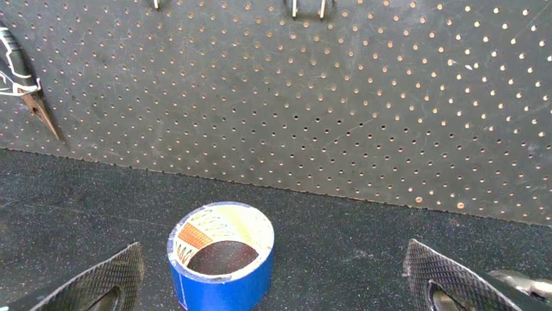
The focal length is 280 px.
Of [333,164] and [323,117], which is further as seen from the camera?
[333,164]

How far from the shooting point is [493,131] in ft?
1.013

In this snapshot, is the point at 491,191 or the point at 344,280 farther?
the point at 491,191

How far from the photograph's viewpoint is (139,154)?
40.3 centimetres

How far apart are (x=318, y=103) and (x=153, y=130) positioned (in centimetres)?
22.5

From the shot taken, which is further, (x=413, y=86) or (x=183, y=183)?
(x=183, y=183)

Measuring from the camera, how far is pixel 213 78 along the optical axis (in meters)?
0.337

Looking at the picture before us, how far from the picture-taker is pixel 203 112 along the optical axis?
0.360m

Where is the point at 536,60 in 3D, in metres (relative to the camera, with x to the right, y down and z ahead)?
(0.254, -0.095, 0.273)

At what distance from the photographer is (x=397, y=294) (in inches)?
10.07

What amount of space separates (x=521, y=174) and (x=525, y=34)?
15.5cm

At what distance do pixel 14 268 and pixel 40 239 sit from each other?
34 millimetres

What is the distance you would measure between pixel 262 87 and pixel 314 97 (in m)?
0.061

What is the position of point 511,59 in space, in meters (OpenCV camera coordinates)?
(0.233, -0.097, 0.276)

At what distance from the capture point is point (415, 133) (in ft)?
1.066

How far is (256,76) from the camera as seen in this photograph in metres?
0.327

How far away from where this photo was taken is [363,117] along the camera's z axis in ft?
1.071
